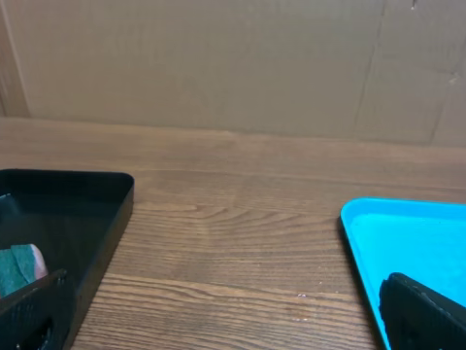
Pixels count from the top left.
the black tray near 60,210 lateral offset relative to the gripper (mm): left by 206
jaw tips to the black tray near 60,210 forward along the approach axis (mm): 255
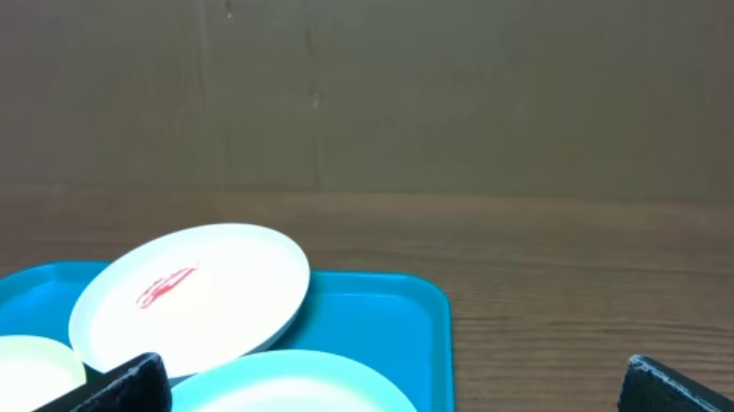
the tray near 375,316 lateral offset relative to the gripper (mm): left by 16
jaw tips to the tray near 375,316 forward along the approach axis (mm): 248
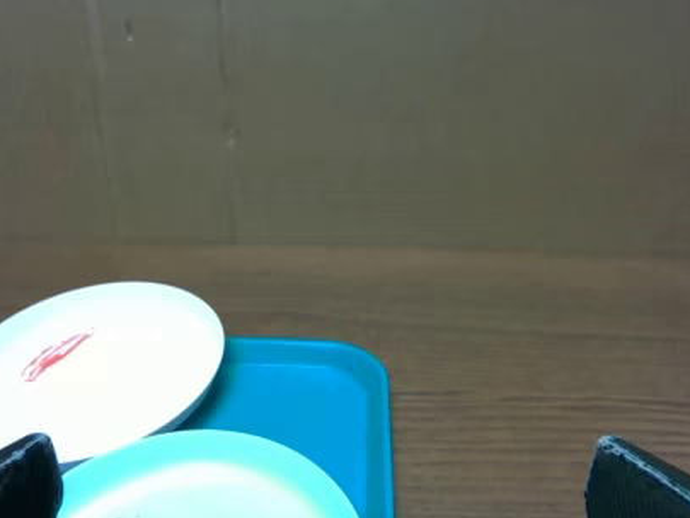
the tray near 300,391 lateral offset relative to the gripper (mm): left by 16
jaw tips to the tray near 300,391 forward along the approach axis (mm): 248
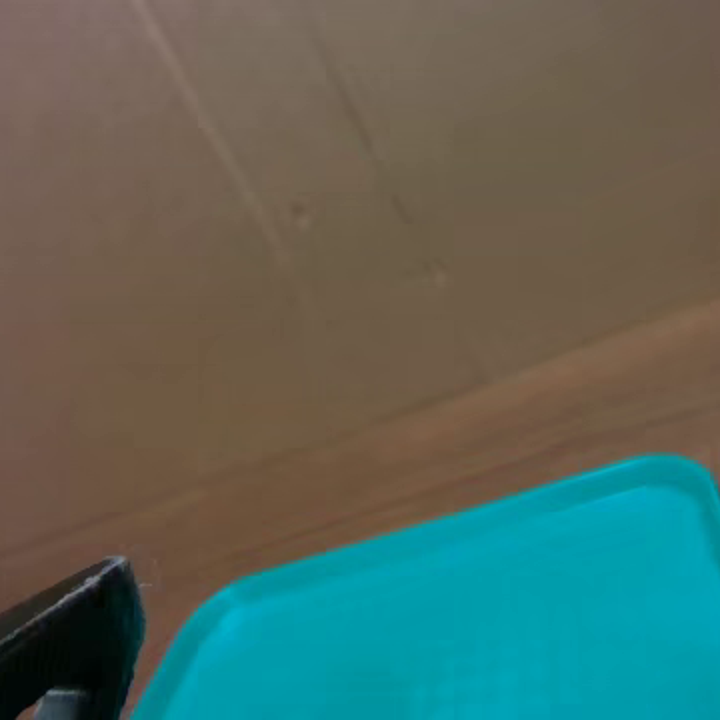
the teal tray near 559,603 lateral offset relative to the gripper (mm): right by 62
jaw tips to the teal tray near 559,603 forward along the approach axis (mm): 209
